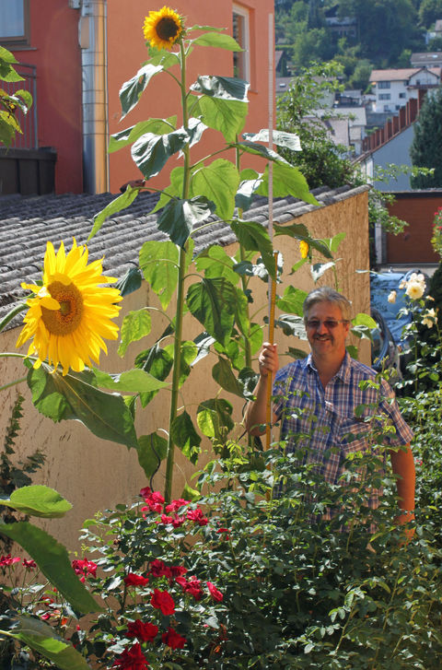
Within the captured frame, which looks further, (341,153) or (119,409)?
(341,153)

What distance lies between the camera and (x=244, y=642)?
2.29 metres

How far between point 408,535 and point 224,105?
5.06 feet

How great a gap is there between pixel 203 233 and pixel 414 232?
34.7 metres

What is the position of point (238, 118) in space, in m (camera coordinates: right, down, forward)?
(0.06, -0.74, 3.17)

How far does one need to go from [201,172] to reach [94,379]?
1.84 metres

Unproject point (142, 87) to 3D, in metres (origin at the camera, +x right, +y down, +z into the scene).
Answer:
(-0.27, -0.86, 3.22)

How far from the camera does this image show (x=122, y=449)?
14.3ft

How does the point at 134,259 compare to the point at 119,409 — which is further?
the point at 134,259

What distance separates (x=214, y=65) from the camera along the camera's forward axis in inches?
494

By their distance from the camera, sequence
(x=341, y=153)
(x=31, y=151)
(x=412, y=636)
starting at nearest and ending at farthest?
(x=412, y=636) → (x=31, y=151) → (x=341, y=153)

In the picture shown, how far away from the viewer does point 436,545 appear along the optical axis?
3582 millimetres

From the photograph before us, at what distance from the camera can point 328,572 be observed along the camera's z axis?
8.38 ft

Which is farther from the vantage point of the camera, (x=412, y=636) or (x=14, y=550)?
(x=14, y=550)

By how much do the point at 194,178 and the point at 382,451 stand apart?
1.27 m

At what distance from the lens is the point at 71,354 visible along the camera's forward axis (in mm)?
1585

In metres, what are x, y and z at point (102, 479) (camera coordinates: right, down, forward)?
(-0.54, 0.66, 4.22)

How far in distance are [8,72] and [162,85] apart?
9.90 metres

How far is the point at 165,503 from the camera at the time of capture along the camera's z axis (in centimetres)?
299

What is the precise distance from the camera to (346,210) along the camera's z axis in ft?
27.8

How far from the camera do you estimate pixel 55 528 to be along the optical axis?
3822 millimetres

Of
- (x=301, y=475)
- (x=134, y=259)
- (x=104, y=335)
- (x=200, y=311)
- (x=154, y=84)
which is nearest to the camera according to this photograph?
(x=104, y=335)

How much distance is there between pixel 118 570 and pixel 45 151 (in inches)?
311
